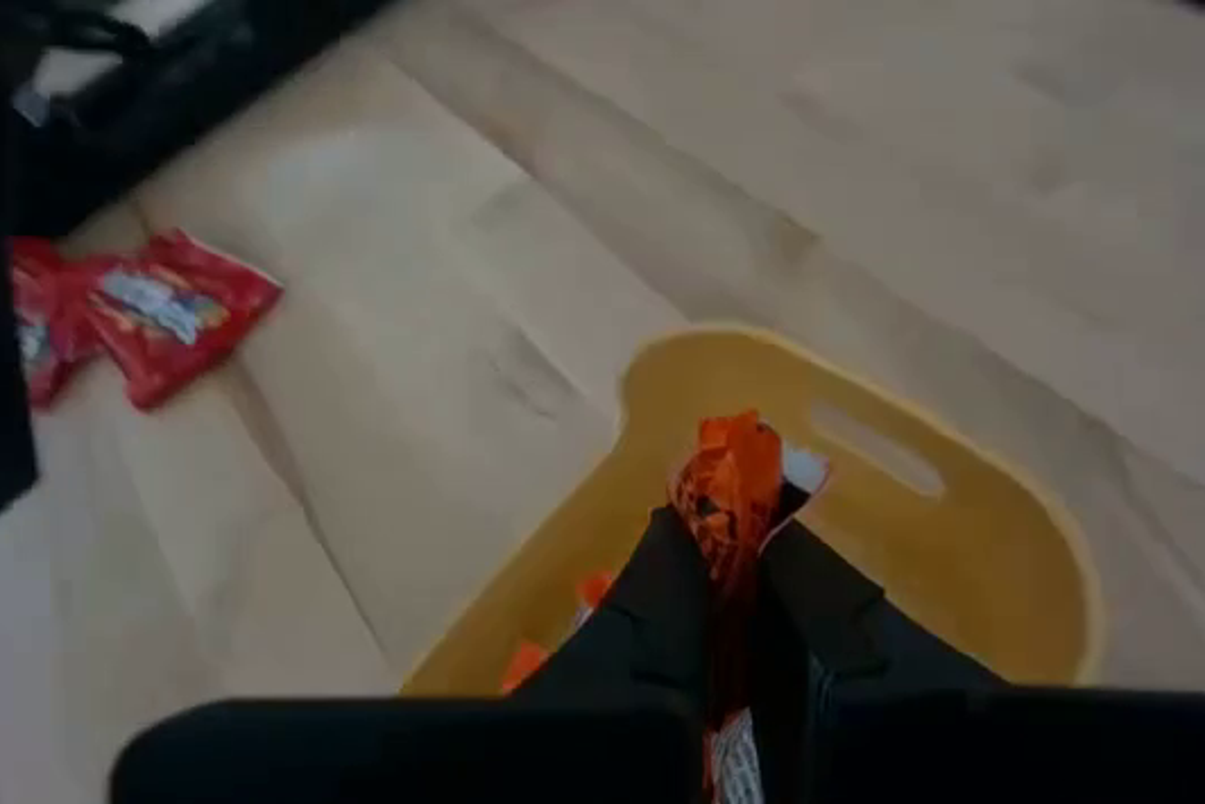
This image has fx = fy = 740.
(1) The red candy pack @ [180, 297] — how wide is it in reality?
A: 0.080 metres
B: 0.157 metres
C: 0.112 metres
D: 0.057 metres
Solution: D
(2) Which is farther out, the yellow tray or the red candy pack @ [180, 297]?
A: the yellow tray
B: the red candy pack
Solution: B
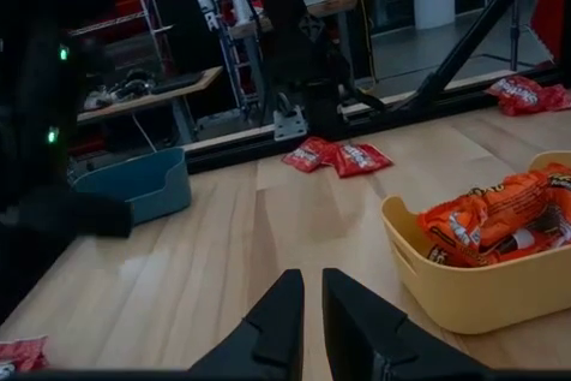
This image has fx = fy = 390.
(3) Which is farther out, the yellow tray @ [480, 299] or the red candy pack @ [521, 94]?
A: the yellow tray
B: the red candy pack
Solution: B
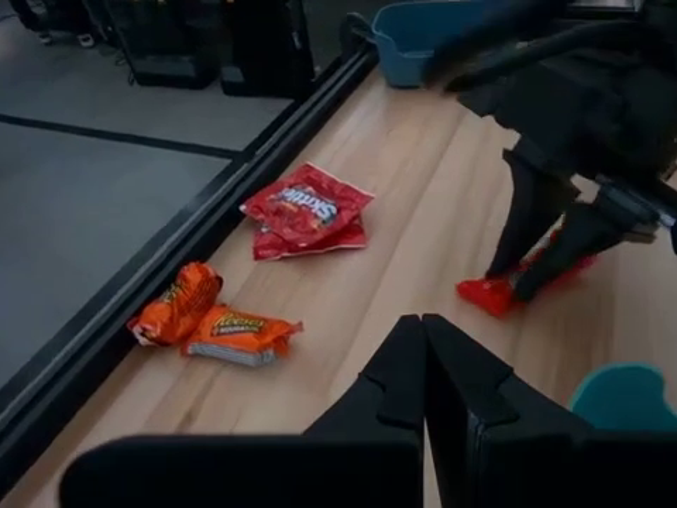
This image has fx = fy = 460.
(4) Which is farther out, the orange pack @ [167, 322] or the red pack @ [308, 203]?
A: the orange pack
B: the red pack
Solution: B
